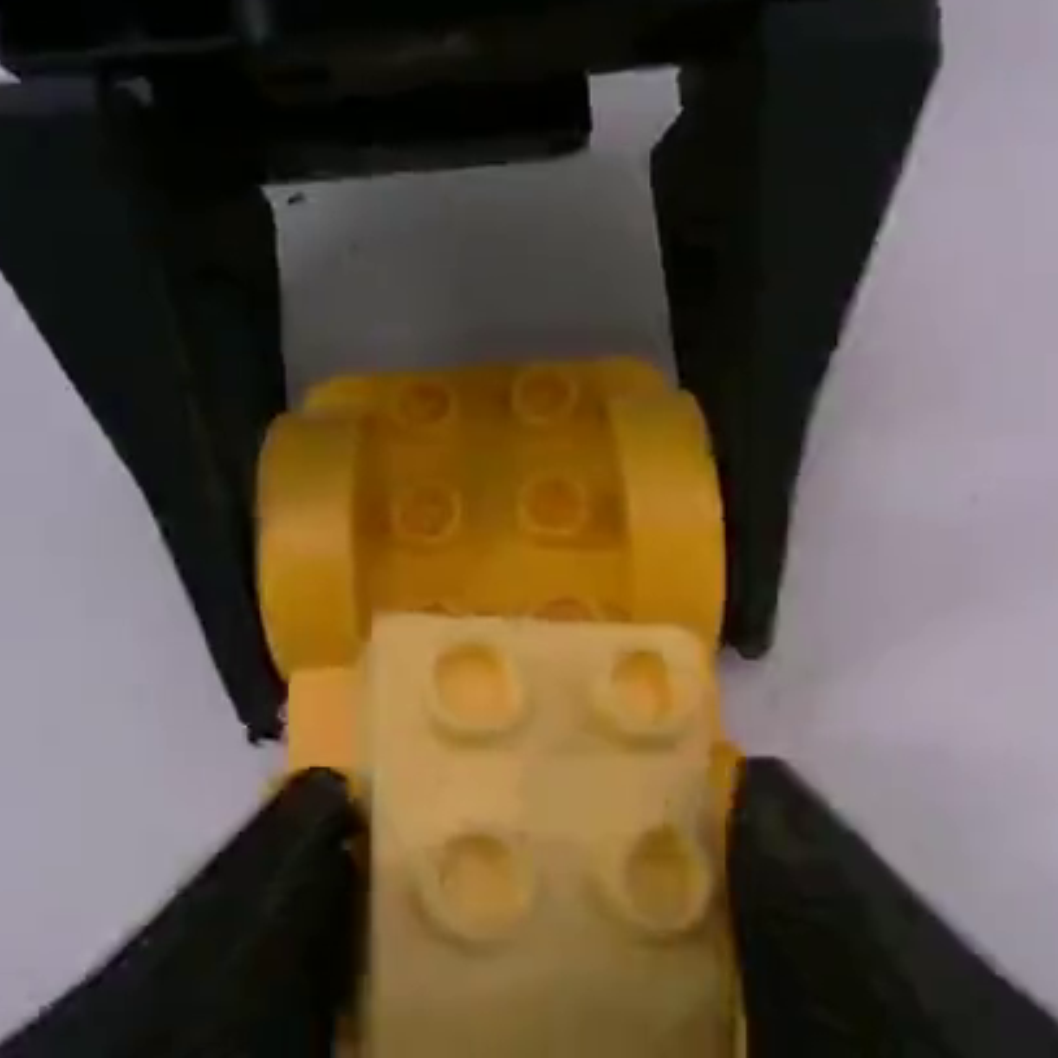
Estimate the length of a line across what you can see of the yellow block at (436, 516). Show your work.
Physical span ~ 5.3 cm
Opposite edges: (259, 530), (718, 496)
Span in the image = sqrt((718 - 259)**2 + (530 - 496)**2) = 460 px
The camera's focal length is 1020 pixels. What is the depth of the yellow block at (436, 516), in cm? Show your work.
Distance from the camera = focal length * physical span / span in the image = 1020 * 5.3 / 460 = 11.8 cm
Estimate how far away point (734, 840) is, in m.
0.09
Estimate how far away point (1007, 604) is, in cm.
14.8
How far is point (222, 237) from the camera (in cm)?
12.3
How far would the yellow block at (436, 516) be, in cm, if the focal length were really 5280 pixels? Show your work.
Distance from the camera = focal length * physical span / span in the image = 5280 * 5.3 / 460 = 60.8 cm
